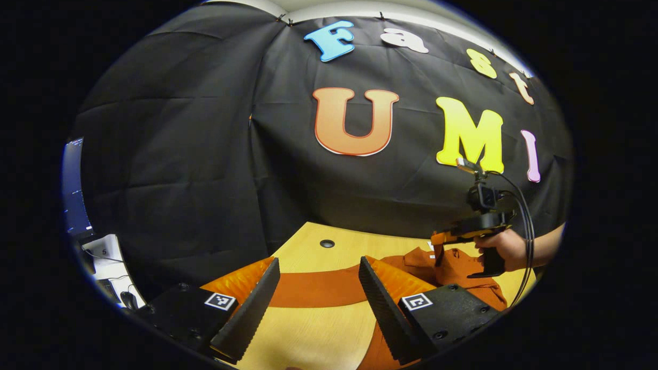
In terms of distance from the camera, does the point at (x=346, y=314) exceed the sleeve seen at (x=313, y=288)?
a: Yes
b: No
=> b
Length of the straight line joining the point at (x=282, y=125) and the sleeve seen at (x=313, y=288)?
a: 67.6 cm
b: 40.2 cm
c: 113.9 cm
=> a
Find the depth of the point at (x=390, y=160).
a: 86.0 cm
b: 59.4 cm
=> b
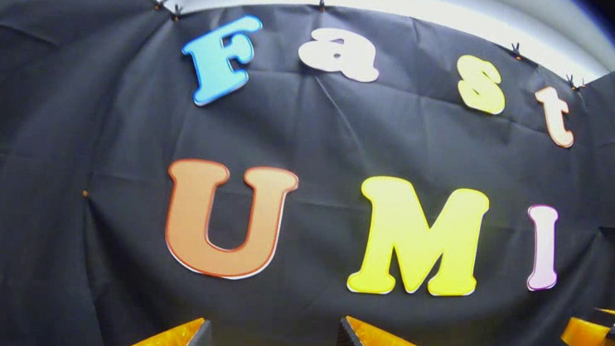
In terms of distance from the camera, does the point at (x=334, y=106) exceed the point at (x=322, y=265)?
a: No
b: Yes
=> b
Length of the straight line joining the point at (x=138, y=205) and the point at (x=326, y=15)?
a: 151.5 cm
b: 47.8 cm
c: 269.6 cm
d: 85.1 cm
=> d
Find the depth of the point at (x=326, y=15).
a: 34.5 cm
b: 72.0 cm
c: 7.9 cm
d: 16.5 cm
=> b
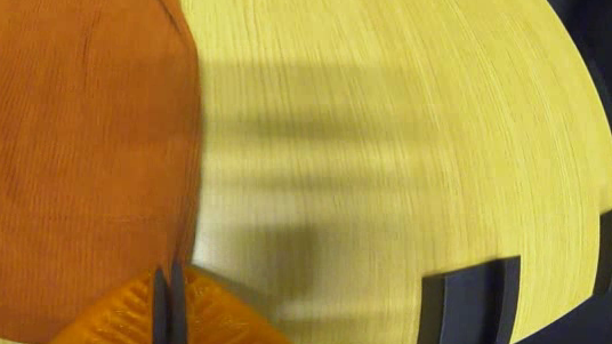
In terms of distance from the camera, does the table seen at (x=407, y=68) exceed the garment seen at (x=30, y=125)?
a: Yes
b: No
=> a
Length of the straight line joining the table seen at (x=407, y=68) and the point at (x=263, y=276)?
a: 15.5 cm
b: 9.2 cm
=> a
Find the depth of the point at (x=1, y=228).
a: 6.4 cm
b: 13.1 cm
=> b
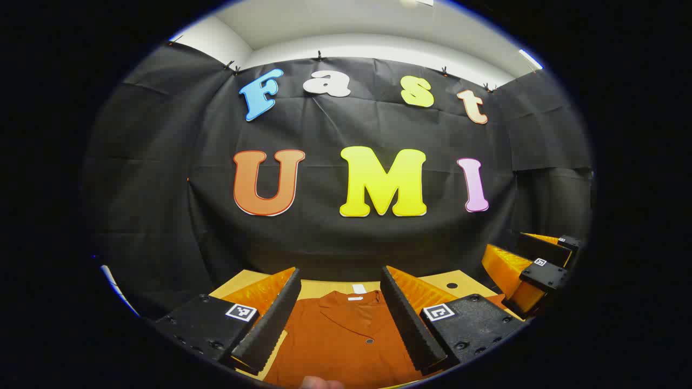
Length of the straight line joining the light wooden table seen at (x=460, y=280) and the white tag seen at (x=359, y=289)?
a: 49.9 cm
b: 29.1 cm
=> a
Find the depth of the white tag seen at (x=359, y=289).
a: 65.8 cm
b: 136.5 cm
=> a
